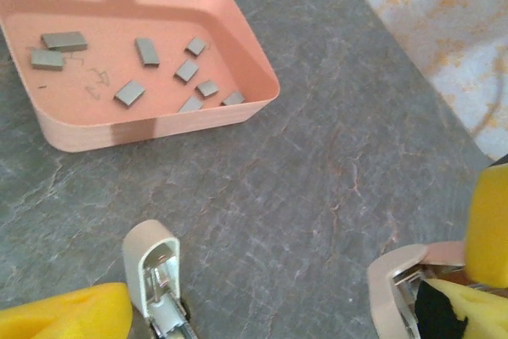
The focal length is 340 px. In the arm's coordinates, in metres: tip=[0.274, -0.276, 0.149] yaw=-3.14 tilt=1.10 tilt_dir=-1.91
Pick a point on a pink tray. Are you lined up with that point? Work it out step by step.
Pink tray: pixel (115, 6)
Going straight down, the gripper lands at: (157, 335)
Gap right in the picture ~ -0.075 m
Gap up in the picture ~ 0.239 m
Picture right, in the arm's axes = (cos(yaw), sin(yaw)) = (cos(-3.14), sin(-3.14)) = (-1.000, -0.002)
Picture up, in the arm's axes = (-sin(yaw), cos(yaw)) = (0.002, -1.000)
Move = gap right * picture right + gap up * picture up = -0.075 * (-1.000, -0.002) + 0.239 * (0.002, -1.000) = (0.075, -0.239) m
New position = tip + move = (0.274, -0.276) + (0.075, -0.239) = (0.349, -0.515) m
Distance to move = sqrt(0.075**2 + (-0.239)**2) = 0.250 m
Lined up (within 0.02 m)? 0.250 >= 0.02, so no
